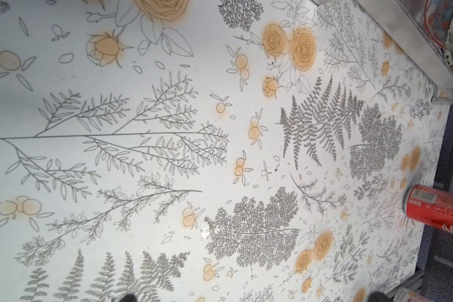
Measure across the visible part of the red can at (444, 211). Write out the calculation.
Actual size: about 6.1 cm
Edges: (439, 228), (451, 193)
Size in the image = sqrt((451 - 439)^2 + (228 - 193)^2) = 37 px
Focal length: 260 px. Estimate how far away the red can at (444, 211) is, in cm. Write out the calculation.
Depth = focal length * actual size / size in the image = 260 * 6.1 / 37 = 42.9 cm
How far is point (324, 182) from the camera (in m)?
0.333
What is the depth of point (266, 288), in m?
0.301
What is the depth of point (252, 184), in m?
0.259
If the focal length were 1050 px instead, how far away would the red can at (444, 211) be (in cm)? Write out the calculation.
Depth = focal length * actual size / size in the image = 1050 * 6.1 / 37 = 173.1 cm
